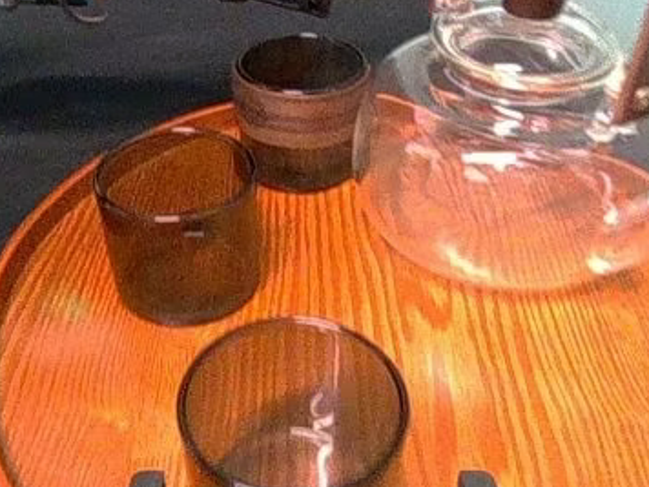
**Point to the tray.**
(573, 429)

